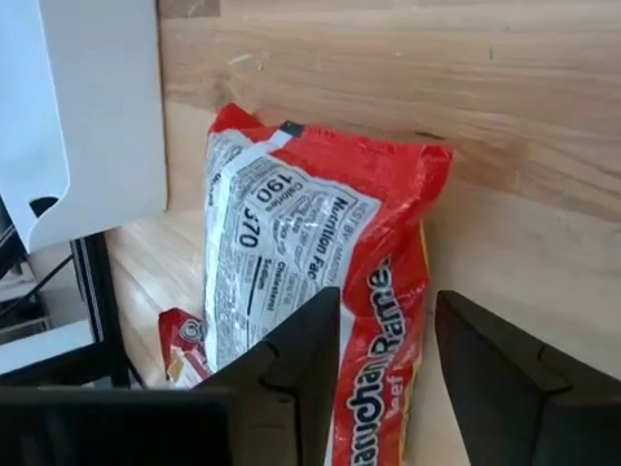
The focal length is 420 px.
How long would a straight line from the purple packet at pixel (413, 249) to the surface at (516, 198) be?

No purple packet in view, so I can't say.

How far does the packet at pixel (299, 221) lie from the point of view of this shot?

0.119m

